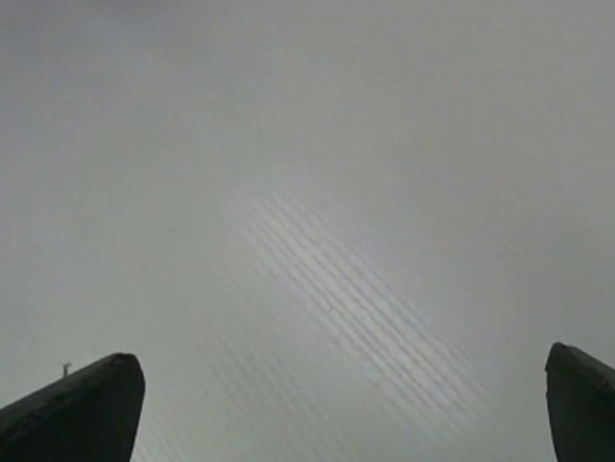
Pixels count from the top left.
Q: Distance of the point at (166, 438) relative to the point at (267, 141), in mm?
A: 162 mm
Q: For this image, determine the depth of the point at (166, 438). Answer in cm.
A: 32.6 cm
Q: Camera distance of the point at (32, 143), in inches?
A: 16.8 in
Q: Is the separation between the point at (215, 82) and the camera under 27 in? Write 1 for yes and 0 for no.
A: 1
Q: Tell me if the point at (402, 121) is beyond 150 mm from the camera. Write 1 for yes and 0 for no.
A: 1
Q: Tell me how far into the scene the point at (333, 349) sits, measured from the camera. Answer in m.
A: 0.325 m
